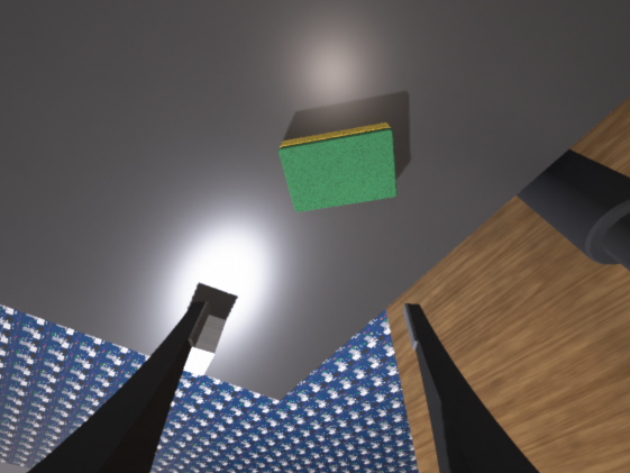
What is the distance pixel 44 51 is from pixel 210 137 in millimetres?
137

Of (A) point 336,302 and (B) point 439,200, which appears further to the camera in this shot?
(A) point 336,302

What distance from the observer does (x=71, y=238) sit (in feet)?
1.168

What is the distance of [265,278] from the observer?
0.378m

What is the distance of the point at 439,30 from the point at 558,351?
1.796 ft

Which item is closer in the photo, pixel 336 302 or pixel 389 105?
pixel 389 105

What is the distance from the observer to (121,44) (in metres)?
0.244

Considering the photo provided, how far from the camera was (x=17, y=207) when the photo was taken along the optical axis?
335 millimetres

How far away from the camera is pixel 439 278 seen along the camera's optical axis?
0.821 metres

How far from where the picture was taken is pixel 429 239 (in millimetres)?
335

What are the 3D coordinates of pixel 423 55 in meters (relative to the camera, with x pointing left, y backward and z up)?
(-0.089, -0.234, 0.147)

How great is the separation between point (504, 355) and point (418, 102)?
0.545 metres

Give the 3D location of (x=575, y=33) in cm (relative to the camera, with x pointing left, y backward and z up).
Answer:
(-20.6, -21.9, 16.0)

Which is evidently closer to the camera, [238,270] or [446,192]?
[446,192]

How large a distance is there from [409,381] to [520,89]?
27.60 inches

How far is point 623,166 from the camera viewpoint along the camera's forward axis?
53.2 cm

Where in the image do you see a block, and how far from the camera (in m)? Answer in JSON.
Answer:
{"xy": [206, 345], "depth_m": 0.386}

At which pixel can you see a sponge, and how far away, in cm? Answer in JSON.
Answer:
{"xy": [340, 167], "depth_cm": 26.6}

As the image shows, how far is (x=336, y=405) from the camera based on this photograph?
7.661 ft
